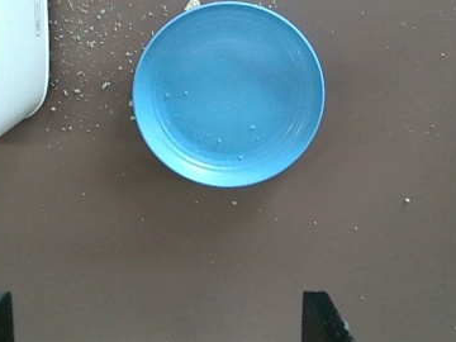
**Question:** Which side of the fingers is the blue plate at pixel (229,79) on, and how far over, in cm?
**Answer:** Right by 5.1 cm.

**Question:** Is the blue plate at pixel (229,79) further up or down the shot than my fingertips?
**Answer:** Up.

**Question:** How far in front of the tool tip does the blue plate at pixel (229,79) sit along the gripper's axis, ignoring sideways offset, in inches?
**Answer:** 14.3 in.

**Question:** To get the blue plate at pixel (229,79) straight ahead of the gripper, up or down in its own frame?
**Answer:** Up.

